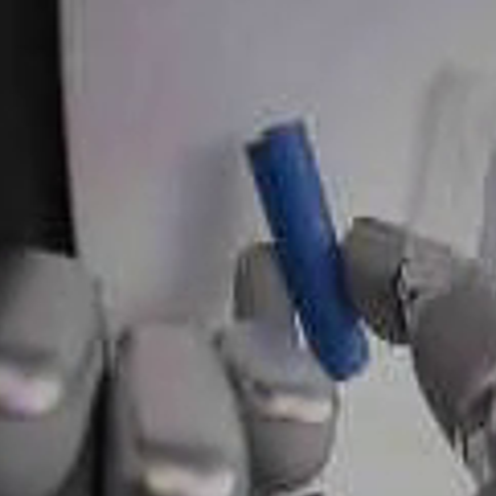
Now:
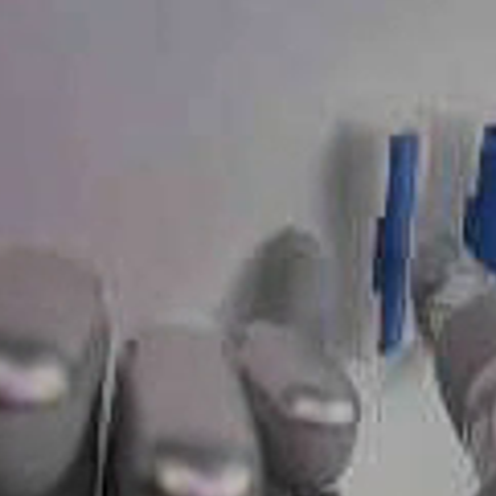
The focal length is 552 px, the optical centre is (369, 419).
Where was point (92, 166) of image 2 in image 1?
[255, 31]
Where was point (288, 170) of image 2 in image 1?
[398, 83]
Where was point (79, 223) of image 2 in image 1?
[237, 73]
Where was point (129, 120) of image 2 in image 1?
[288, 5]
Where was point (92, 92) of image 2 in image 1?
out of view
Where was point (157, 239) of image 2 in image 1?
[291, 106]
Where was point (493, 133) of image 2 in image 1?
out of view
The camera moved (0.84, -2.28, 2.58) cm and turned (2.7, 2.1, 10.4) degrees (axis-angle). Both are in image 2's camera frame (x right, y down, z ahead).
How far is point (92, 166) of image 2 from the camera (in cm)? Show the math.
In image 1: (255, 31)
Lens distortion: too large to triangulate
Estimated depth ≈ 9.1 cm
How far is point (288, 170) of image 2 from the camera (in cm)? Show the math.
In image 1: (398, 83)
Lens distortion: too large to triangulate
Estimated depth ≈ 12.6 cm
